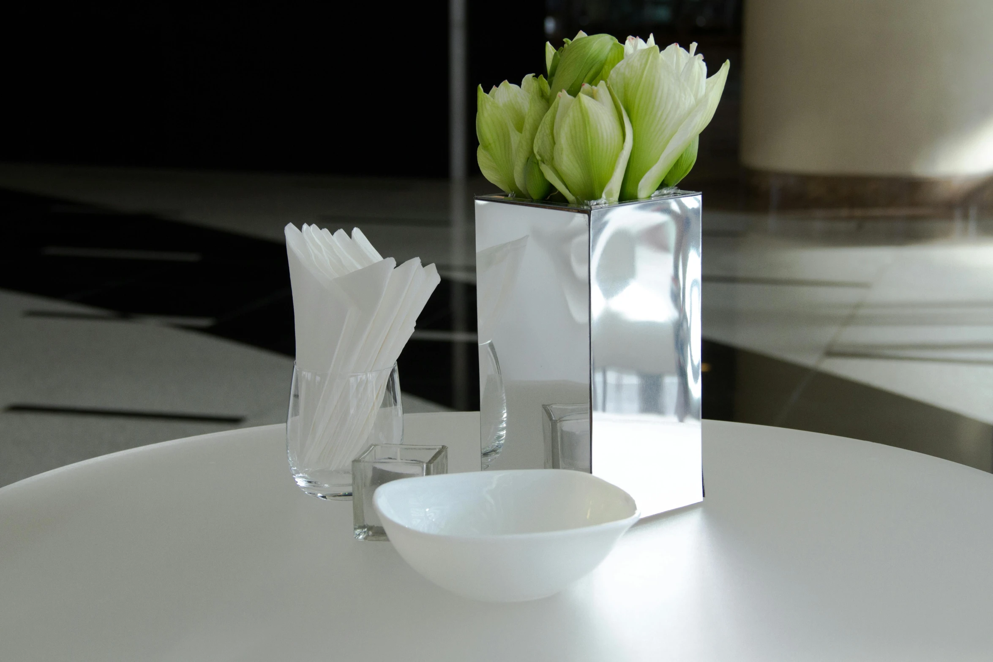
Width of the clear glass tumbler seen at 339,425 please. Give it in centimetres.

Roughly 7.9 centimetres.

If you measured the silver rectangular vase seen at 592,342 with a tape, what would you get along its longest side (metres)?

Roughly 0.200 metres.

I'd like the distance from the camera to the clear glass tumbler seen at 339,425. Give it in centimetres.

Roughly 101.6 centimetres.

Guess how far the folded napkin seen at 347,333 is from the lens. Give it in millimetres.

Roughly 998 millimetres.

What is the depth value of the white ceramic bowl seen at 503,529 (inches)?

Roughly 36.9 inches.

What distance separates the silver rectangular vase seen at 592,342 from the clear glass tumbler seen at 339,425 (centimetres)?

Roughly 17.7 centimetres.

